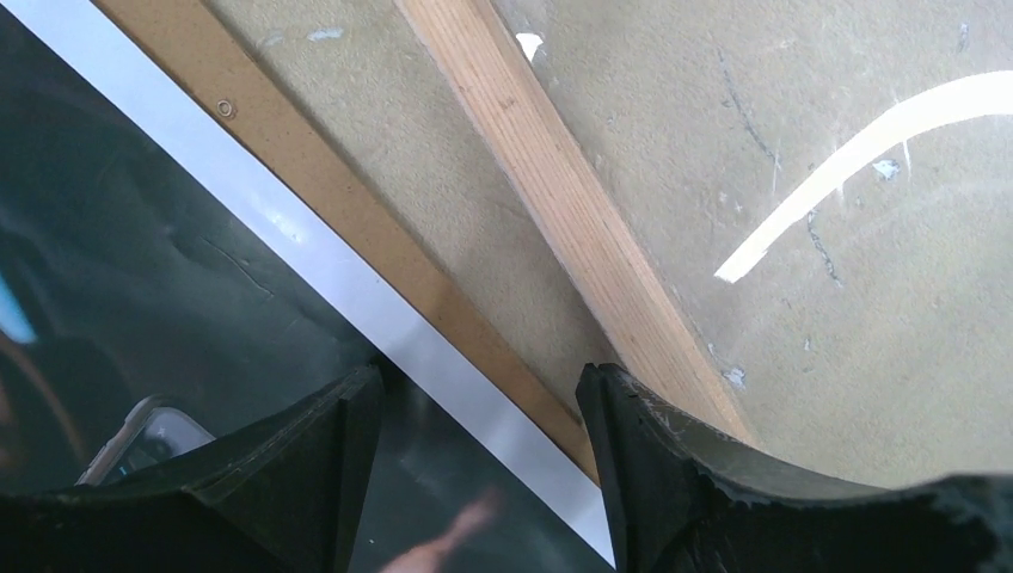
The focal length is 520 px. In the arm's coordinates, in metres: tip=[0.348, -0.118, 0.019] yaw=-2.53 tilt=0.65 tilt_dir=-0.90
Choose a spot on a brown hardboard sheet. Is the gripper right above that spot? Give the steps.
Brown hardboard sheet: pixel (173, 29)
Spot straight below the gripper: (487, 375)
Gap right in the picture ~ -0.080 m
Gap up in the picture ~ 0.094 m
Picture right, in the arm's axes = (cos(yaw), sin(yaw)) = (cos(-2.53), sin(-2.53)) = (-0.819, -0.574)
Picture up, in the arm's axes = (-sin(yaw), cos(yaw)) = (0.574, -0.819)
Move = gap right * picture right + gap up * picture up = -0.080 * (-0.819, -0.574) + 0.094 * (0.574, -0.819) = (0.119, -0.031) m
New position = tip + move = (0.348, -0.118) + (0.119, -0.031) = (0.467, -0.149) m
Distance to move = sqrt(0.119**2 + (-0.031)**2) = 0.123 m
Lined up (within 0.02 m)? 0.123 >= 0.02, so no
